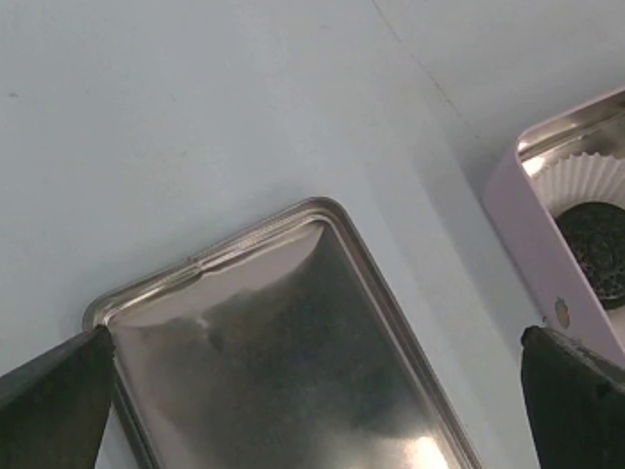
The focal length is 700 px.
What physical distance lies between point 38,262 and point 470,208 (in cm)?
18.7

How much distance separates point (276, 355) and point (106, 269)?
0.08 metres

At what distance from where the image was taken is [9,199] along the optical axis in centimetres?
30.5

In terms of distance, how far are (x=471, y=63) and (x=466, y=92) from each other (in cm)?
1.5

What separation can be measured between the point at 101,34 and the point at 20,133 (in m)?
0.06

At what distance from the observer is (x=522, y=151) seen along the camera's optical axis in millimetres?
287

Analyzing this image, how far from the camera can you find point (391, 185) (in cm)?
31.2

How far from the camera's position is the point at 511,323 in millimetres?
294

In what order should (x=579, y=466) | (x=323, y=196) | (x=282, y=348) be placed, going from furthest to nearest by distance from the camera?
(x=323, y=196) → (x=282, y=348) → (x=579, y=466)

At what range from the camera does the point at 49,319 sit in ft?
0.95

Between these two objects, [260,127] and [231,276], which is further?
[260,127]

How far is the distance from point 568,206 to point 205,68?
173 mm

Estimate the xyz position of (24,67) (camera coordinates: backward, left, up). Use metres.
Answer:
(-0.324, 0.132, 0.076)

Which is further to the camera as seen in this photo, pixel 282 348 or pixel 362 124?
pixel 362 124

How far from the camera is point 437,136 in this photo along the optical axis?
1.047 ft

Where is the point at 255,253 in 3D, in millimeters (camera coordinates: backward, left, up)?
(-298, 24, -8)

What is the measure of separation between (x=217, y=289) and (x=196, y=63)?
10.8 cm

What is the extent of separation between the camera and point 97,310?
0.944 feet

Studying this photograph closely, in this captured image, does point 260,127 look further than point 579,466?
Yes

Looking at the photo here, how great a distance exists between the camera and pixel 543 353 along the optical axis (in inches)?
5.29

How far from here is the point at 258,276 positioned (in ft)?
0.97

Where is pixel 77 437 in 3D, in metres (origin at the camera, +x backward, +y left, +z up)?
(-0.128, 0.043, -0.038)

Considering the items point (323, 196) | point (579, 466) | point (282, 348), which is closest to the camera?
point (579, 466)
